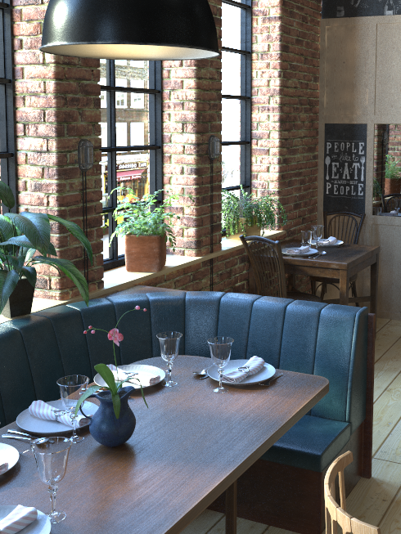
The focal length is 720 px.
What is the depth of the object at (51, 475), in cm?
181.7
